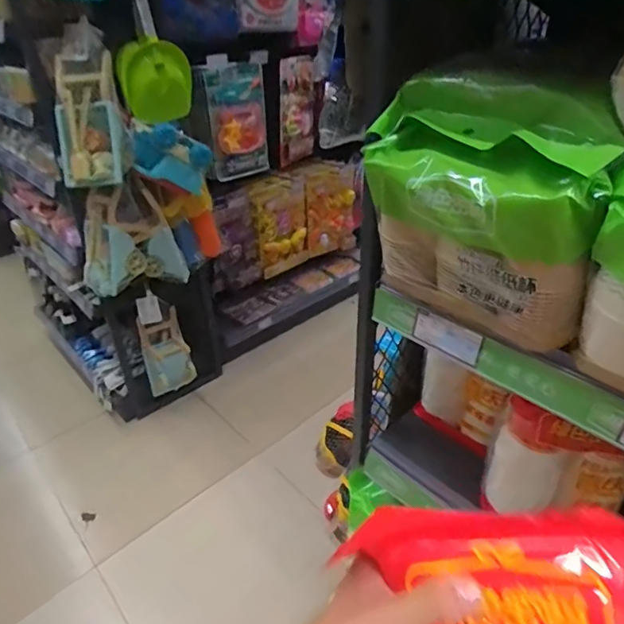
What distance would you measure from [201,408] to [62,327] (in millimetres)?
658

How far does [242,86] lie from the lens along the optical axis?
1.72 meters

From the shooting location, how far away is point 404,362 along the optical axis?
2.481 feet

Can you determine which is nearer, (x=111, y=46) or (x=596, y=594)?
(x=596, y=594)

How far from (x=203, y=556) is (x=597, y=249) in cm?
143.6

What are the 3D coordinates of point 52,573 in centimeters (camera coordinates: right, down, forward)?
(-73.5, 74.2, 134.4)

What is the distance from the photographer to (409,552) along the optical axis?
0.26 meters

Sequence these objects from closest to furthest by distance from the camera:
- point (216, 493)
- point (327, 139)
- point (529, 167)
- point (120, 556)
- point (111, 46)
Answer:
point (529, 167), point (327, 139), point (111, 46), point (120, 556), point (216, 493)

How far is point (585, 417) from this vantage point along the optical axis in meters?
0.41

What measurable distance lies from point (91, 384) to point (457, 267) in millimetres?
1695

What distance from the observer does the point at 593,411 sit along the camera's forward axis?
0.40m

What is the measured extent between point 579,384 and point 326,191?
1802 millimetres

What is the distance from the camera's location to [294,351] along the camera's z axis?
211.6 cm

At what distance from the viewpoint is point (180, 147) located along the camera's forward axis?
135.1 cm

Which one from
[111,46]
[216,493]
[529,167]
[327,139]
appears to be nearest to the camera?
[529,167]

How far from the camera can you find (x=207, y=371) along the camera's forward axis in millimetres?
1942

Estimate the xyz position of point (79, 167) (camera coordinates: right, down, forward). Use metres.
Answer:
(-0.549, -0.342, 1.116)

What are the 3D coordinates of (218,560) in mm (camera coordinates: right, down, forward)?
(-280, 749, 1424)

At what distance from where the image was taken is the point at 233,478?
155.2 cm

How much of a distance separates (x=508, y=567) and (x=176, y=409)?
1.76 meters

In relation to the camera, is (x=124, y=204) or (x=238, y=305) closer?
(x=124, y=204)

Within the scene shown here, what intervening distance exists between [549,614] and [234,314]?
1.96m

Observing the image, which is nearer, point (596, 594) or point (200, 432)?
point (596, 594)
